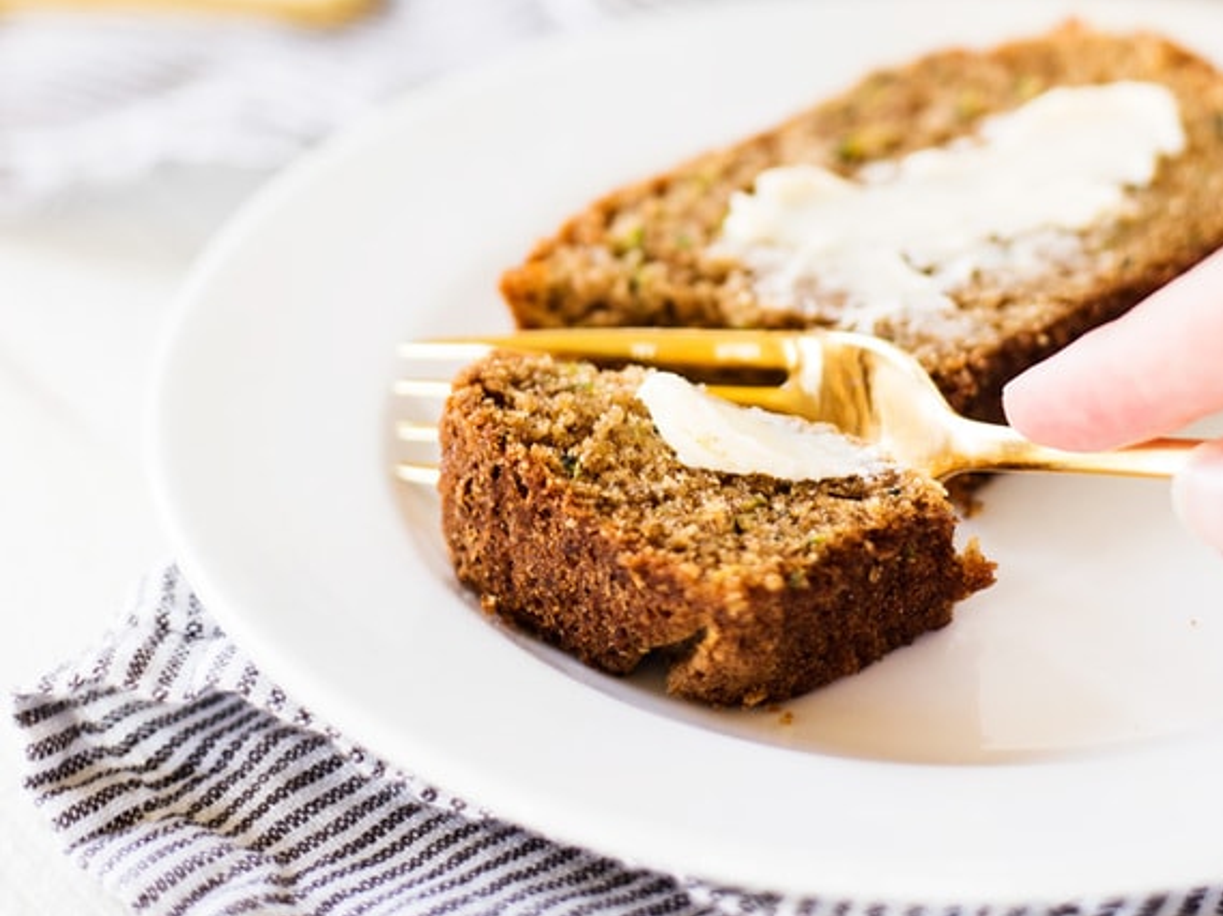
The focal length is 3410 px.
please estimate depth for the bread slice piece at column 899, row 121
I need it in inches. The distance between the lens and the bread slice piece at column 899, row 121 is 18.5 inches.
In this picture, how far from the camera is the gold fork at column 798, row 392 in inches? From the look of it, the gold fork at column 798, row 392 is 16.2 inches from the camera.
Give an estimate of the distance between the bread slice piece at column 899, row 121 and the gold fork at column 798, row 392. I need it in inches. Between the bread slice piece at column 899, row 121 and the gold fork at column 798, row 392, the distance is 2.7 inches.
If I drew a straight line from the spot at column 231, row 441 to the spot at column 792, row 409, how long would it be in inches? Taking depth into account, the spot at column 231, row 441 and the spot at column 792, row 409 are 2.7 inches apart.
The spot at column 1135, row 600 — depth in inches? The spot at column 1135, row 600 appears at a camera distance of 15.6 inches.
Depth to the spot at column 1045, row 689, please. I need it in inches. The scene depth at the spot at column 1045, row 689 is 15.1 inches.
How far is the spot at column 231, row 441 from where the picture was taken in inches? The spot at column 231, row 441 sits 16.2 inches from the camera.
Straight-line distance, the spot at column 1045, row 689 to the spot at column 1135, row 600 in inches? The actual distance between the spot at column 1045, row 689 and the spot at column 1135, row 600 is close to 0.7 inches.
